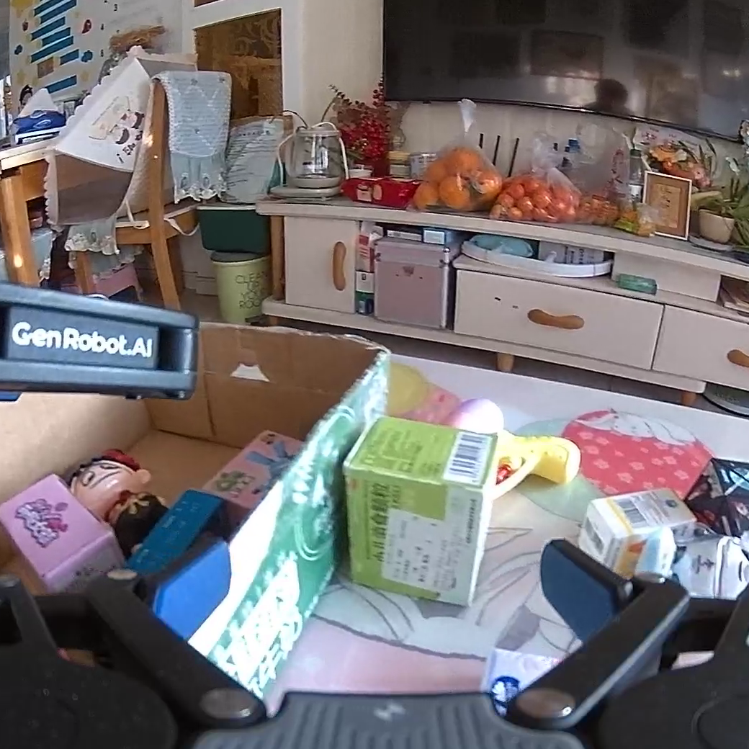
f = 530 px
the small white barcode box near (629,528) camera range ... 11in
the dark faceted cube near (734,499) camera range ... 10in
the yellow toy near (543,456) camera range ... 14in
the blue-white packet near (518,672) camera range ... 8in
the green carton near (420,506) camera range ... 9in
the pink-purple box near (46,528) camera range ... 8in
